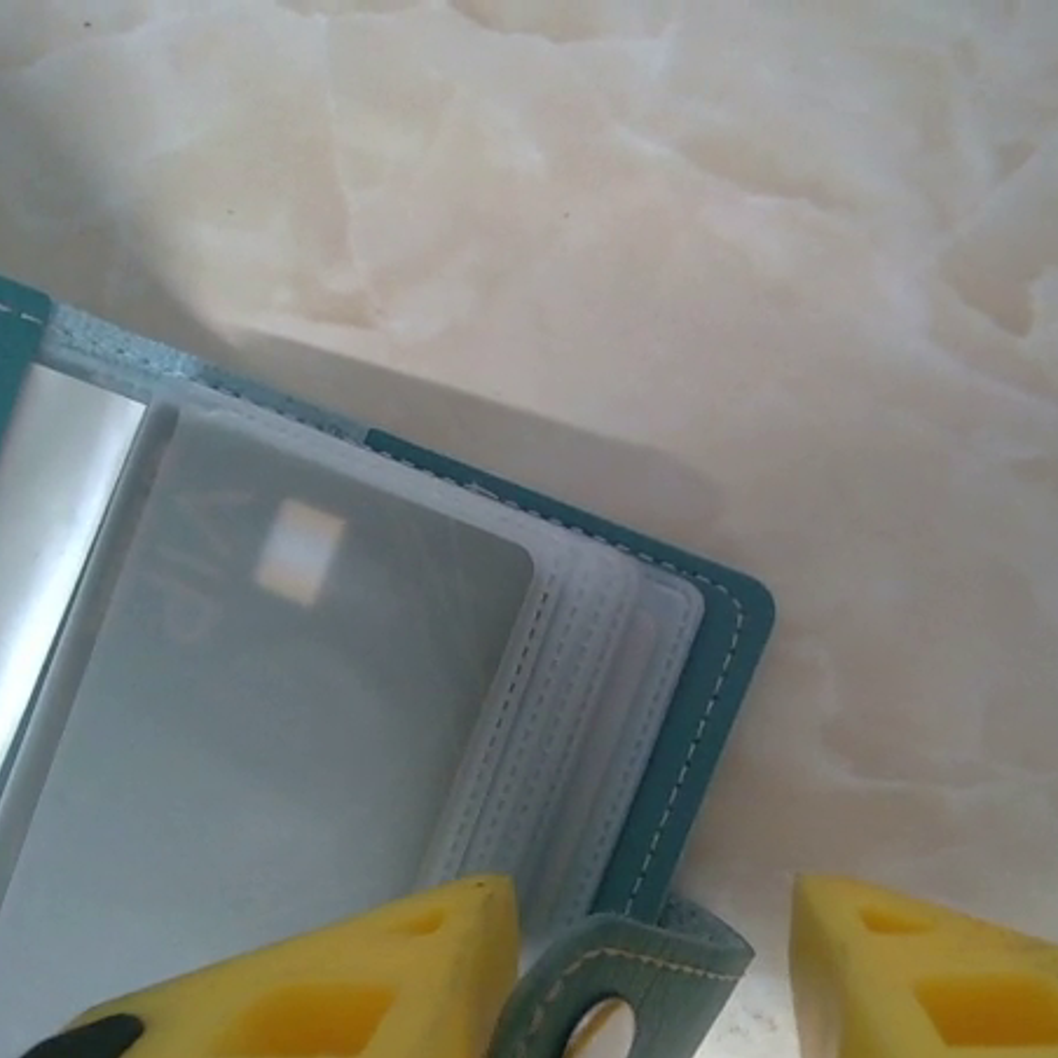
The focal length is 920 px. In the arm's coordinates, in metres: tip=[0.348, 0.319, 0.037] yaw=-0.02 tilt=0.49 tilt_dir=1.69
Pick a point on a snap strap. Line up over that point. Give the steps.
Snap strap: at (605, 1031)
Going straight down, the gripper lands at: (654, 919)
Error right in the image ≈ -0.005 m
Error up in the image ≈ -0.009 m
Image right, in the arm's axes = (cos(yaw), sin(yaw)) = (cos(-0.02), sin(-0.02)) = (1.000, -0.020)
Image up, in the arm's axes = (-sin(yaw), cos(yaw)) = (0.020, 1.000)
Move = error right · image right + error up · image up = -0.005 · (1.000, -0.020) + (-0.009) · (0.020, 1.000) = (-0.005, -0.009) m
Target = tip + move = (0.348, 0.319) + (-0.005, -0.009) = (0.343, 0.310) m
Distance to move = √((-0.005)² + (-0.009)²) = 0.010 m
Already lined up (within 0.02 m)? 0.010 < 0.02, so yes
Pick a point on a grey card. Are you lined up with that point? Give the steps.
Grey card: at (251, 750)
Going straight down, the gripper lands at: (654, 919)
Error right in the image ≈ -0.047 m
Error up in the image ≈ 0.016 m
Image right, in the arm's axes = (cos(yaw), sin(yaw)) = (cos(-0.02), sin(-0.02)) = (1.000, -0.020)
Image up, in the arm's axes = (-sin(yaw), cos(yaw)) = (0.020, 1.000)
Move = error right · image right + error up · image up = -0.047 · (1.000, -0.020) + 0.016 · (0.020, 1.000) = (-0.047, 0.017) m
Target = tip + move = (0.348, 0.319) + (-0.047, 0.017) = (0.301, 0.336) m
Distance to move = √((-0.047)² + 0.017²) = 0.050 m
Lined up (within 0.02 m)? 0.050 ≥ 0.02, so no
